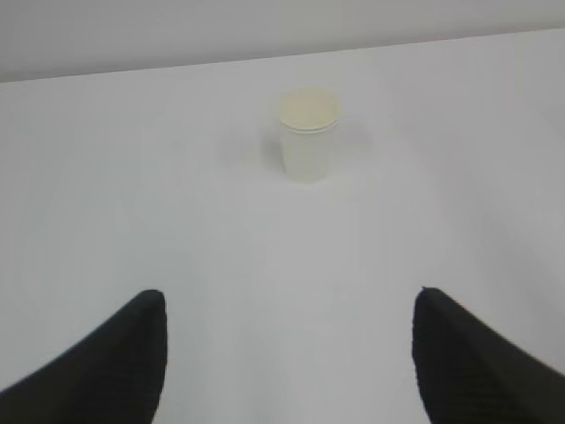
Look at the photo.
### If you measured from the camera, would the cup near (308, 133) or the surface at (348, 50) be closer?
the cup near (308, 133)

### please estimate depth for the surface at (63, 236)
48.9 cm

### Okay, how far behind the surface at (289, 378) does the surface at (350, 167) sit?
16.8 cm

### So how far away from us is the surface at (185, 135) in this picture?
59.7 cm

